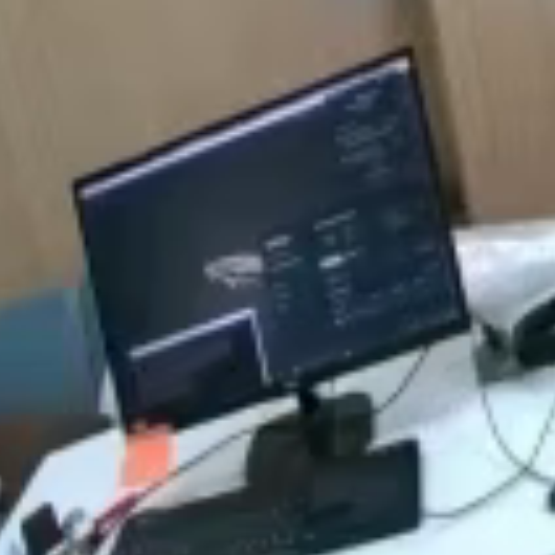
How far is the monitor seen at [274, 232] from where the picture was taken? Answer in a sentence.
As far as I can tell, the monitor seen at [274, 232] is 107.3 cm from the camera.
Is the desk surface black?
No, the desk surface is white.
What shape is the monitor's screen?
The monitor's screen is rectangular.
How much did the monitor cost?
Can't tell from the photo.
I need to know which is nearer the camera, the surface at [489, 306] or the surface at [13, 60]. Answer in a sentence.
Out of the surface at [489, 306] and the surface at [13, 60], closest to the camera is the surface at [489, 306].
